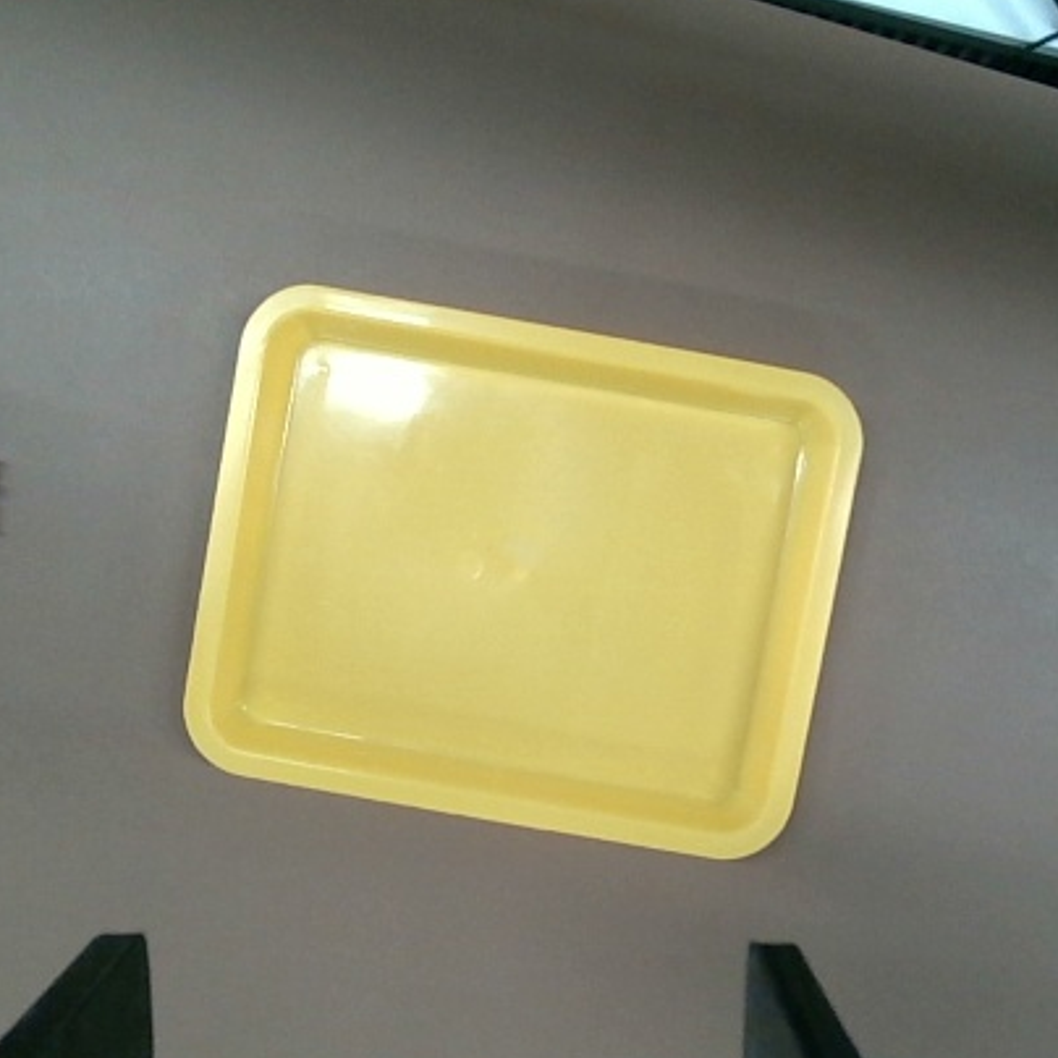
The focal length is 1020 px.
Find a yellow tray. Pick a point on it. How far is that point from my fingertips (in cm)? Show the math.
Where the fingertips would meet: pixel (458, 962), depth ≈ 16.4 cm
Yellow tray: pixel (522, 569), depth ≈ 56.8 cm
Ahead = object depth − fingertip depth = 56.8 − 16.4 = 40.4 cm
Right of the fingertips ≈ 0.9 cm
Down from the fingertips ≈ -7.3 cm
Straight-line distance = √(ahead² + right² + down²) = √(40.4² + 0.9² + (-7.3)²) = 41.1 cm
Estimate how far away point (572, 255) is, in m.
0.560
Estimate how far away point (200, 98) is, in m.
0.556
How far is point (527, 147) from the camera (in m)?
0.557
